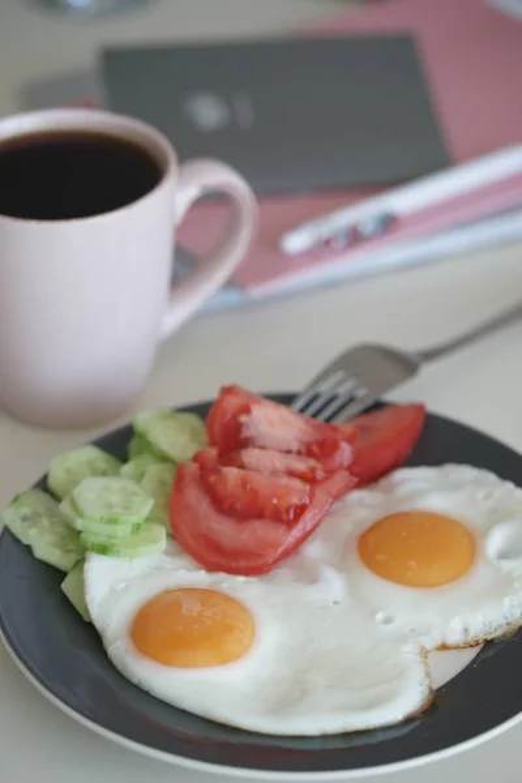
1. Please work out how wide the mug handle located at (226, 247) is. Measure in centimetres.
3.1 centimetres wide.
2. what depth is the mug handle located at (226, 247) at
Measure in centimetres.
Roughly 74.2 centimetres from the viewpoint.
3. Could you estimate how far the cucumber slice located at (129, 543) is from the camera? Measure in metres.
About 0.601 metres from the camera.
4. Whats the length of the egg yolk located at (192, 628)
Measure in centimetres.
Roughly 3.9 centimetres at its longest.
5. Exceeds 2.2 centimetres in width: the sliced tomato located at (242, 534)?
Yes
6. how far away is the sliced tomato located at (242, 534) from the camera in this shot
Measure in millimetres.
Depth: 610 millimetres.
